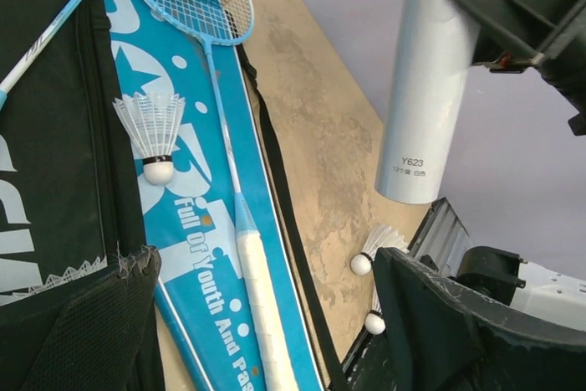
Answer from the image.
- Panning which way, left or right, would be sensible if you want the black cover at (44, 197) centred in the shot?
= left
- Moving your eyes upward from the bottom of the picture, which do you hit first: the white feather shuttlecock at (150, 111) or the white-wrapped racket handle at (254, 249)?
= the white-wrapped racket handle
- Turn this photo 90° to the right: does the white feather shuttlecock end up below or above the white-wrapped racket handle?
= above
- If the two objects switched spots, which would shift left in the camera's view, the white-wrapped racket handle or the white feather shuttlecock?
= the white-wrapped racket handle
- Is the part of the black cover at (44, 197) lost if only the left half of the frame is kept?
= no
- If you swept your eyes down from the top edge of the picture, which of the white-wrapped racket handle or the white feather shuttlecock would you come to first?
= the white feather shuttlecock
